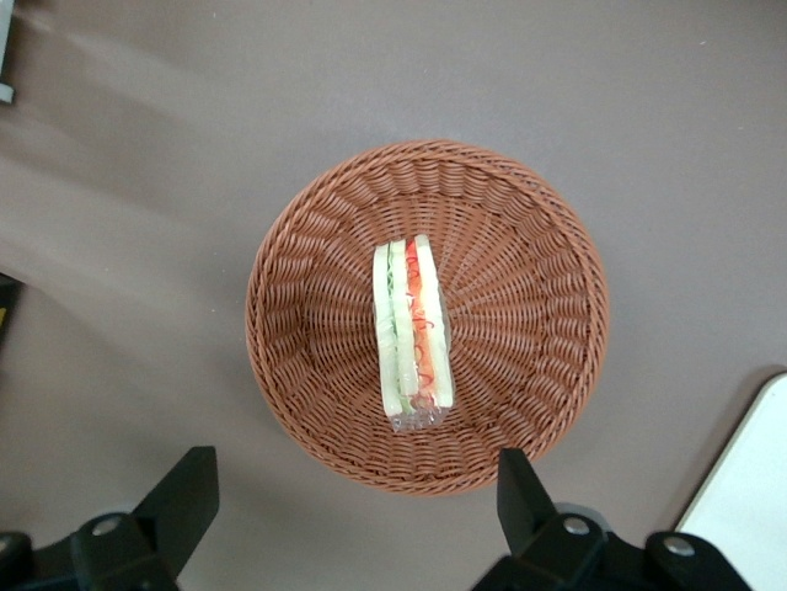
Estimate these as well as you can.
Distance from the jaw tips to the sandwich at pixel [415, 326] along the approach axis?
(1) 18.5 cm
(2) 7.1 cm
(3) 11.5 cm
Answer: (1) 18.5 cm
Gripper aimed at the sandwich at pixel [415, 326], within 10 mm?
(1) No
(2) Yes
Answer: (1) No
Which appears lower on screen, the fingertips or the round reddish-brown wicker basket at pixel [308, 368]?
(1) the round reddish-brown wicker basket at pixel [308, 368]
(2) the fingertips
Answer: (2) the fingertips
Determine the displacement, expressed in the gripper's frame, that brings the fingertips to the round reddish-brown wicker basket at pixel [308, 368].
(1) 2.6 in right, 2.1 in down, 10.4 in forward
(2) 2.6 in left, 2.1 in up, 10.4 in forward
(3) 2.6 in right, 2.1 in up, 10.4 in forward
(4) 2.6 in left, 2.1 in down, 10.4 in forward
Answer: (4) 2.6 in left, 2.1 in down, 10.4 in forward
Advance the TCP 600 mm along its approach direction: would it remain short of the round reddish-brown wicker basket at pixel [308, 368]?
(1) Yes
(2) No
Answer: (2) No
